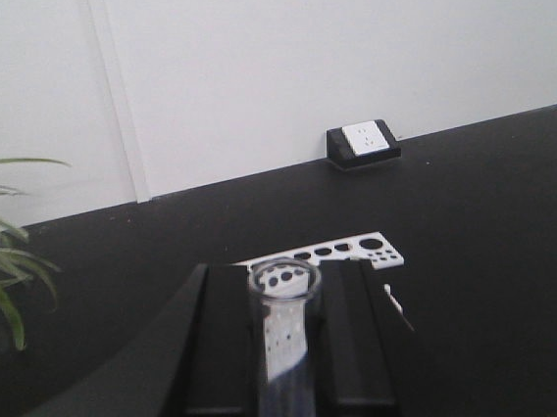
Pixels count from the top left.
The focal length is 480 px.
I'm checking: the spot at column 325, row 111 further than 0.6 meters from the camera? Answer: Yep.
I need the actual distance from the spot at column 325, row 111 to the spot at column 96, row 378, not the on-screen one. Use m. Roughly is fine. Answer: 1.05 meters.
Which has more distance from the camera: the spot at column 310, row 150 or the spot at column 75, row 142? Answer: The spot at column 310, row 150.
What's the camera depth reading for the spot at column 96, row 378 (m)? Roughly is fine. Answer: 0.08 meters.
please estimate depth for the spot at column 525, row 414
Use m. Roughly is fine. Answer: 0.50 meters.
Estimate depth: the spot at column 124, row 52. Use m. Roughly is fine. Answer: 0.89 meters.
